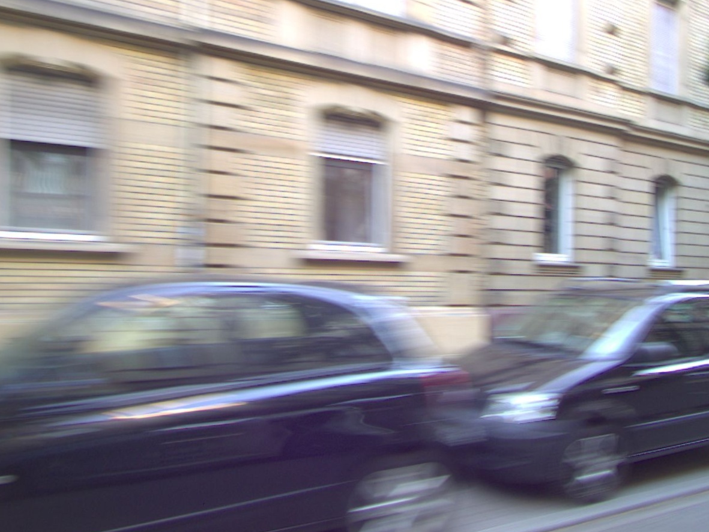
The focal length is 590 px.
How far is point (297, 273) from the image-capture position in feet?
26.8

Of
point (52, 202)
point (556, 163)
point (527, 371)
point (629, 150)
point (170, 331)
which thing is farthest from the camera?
point (629, 150)

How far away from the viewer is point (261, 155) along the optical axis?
794 centimetres

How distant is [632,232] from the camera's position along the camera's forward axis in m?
11.9

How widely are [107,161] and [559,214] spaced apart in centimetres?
781

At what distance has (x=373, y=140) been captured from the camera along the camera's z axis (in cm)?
905

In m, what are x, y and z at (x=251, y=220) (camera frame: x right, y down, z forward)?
(-1.36, -0.58, 7.86)

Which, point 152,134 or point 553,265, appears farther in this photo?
point 553,265

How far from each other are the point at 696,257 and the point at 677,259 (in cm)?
61

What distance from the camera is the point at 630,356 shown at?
4.38 m

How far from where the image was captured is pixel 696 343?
499cm

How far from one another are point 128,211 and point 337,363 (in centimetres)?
461

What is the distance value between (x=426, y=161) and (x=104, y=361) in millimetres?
6432

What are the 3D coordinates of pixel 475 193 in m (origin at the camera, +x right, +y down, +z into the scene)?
(2.02, -1.15, 9.87)

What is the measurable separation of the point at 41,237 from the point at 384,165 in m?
4.74

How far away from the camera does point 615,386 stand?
4332mm

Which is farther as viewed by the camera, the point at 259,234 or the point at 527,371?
the point at 259,234

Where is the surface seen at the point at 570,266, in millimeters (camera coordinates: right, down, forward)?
(3913, 14, 10726)

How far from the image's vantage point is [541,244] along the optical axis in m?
12.8

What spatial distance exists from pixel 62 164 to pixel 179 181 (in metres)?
1.42

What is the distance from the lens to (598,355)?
4.43 m

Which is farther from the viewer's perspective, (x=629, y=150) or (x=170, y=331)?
(x=629, y=150)

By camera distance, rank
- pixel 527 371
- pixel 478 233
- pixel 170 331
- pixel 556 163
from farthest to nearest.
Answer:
pixel 556 163 → pixel 478 233 → pixel 527 371 → pixel 170 331
